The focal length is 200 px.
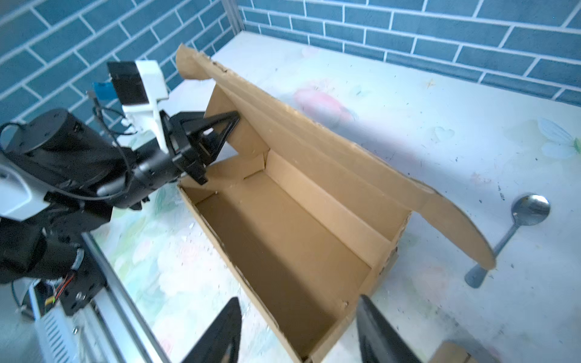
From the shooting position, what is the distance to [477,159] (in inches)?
13.90

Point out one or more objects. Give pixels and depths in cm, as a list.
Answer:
- spoon (515, 226): 29.6 cm

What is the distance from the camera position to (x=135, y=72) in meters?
0.20

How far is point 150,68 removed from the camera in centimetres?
20.7

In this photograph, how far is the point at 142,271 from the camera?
373 millimetres

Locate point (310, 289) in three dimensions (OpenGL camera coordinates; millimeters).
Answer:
(20, -125, -277)

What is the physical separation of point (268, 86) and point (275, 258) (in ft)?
1.45

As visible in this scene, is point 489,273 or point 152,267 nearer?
point 489,273

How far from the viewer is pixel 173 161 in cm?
27.6

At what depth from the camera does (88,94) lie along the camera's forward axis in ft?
0.65

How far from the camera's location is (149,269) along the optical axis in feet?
1.22

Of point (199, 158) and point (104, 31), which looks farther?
point (104, 31)

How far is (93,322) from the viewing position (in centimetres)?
34.5

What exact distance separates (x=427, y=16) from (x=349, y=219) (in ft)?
1.45

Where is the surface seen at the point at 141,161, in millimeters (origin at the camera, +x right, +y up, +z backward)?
(-200, 35, -265)

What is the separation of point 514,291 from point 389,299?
0.15 metres

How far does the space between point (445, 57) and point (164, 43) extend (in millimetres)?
768
